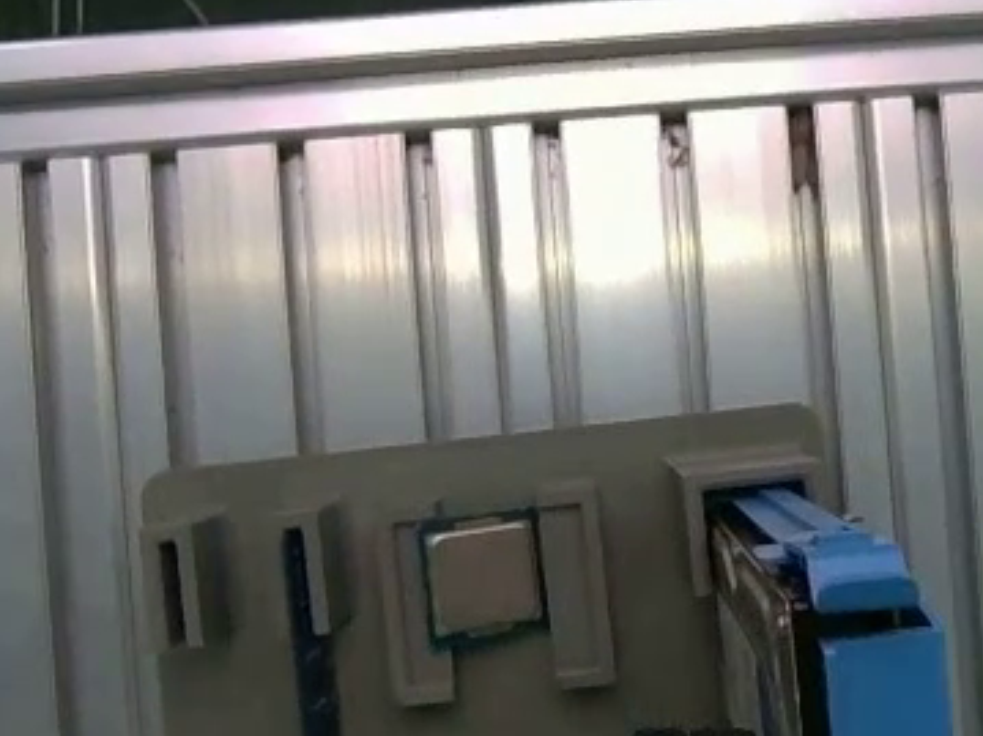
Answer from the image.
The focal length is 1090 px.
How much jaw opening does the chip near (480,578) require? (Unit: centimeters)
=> 3.2 centimeters
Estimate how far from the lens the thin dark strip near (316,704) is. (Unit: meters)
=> 0.308 meters
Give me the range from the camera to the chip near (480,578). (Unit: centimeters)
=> 31.7 centimeters
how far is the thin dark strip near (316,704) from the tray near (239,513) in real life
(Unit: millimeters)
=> 62 millimeters
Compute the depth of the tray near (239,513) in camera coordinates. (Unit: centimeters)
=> 32.6 centimeters
